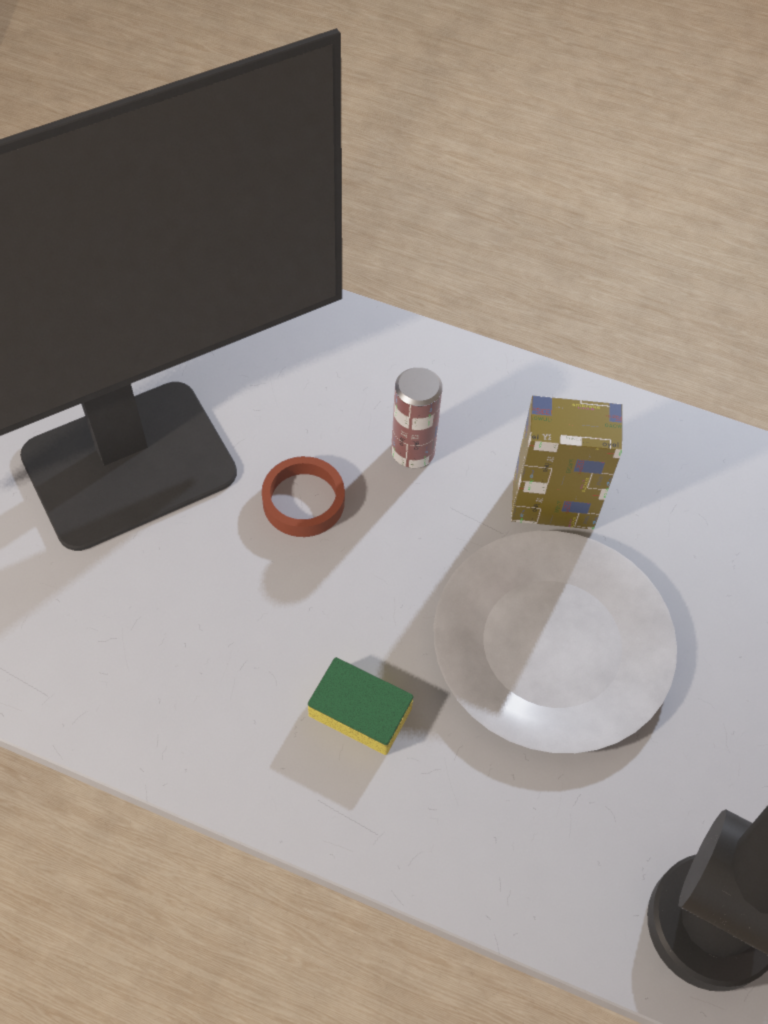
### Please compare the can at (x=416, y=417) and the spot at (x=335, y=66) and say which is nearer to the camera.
the spot at (x=335, y=66)

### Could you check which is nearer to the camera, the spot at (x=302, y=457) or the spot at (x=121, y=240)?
the spot at (x=121, y=240)

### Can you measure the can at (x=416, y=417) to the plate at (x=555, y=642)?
0.29 metres

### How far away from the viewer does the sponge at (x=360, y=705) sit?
1.20 metres

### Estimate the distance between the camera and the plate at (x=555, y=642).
1.28 metres

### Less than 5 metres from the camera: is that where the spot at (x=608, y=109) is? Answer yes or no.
yes

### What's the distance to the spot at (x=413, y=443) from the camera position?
1.34 metres

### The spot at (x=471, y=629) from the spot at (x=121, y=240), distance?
0.54 metres

